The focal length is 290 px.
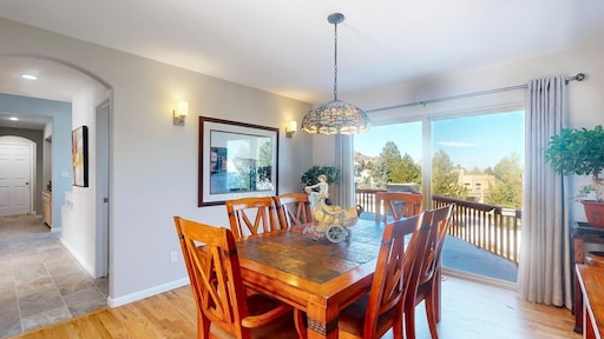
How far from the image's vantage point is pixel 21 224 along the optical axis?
667 centimetres

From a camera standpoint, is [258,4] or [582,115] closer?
[258,4]

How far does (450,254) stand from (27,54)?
15.6 ft

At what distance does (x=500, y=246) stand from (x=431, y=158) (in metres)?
1.27

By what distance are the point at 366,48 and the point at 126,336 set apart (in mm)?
3221

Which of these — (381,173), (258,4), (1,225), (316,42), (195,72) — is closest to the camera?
(258,4)

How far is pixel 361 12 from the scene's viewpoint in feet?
7.19

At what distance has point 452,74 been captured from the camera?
353cm

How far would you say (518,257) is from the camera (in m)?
3.29

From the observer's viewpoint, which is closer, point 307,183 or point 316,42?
point 316,42

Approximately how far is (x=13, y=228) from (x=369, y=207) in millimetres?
7409

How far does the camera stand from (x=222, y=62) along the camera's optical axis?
124 inches

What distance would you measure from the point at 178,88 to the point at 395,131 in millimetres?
2841

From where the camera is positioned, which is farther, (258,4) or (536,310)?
(536,310)

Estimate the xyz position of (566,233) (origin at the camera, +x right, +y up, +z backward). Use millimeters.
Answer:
(2446, -596, -2792)

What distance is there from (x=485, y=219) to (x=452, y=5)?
2.51 metres

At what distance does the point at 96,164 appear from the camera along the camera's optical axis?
3400mm

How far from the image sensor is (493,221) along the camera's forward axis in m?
3.47

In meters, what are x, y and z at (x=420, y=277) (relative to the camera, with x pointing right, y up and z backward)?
(0.77, -0.71, -1.95)

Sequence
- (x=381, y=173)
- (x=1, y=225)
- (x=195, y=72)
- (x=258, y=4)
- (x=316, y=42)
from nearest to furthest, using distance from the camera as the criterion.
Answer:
(x=258, y=4)
(x=316, y=42)
(x=195, y=72)
(x=381, y=173)
(x=1, y=225)

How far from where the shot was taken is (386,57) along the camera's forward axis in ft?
9.99

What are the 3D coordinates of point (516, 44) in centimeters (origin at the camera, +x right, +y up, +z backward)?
(195, 115, -275)

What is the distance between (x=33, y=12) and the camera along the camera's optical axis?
6.96 ft
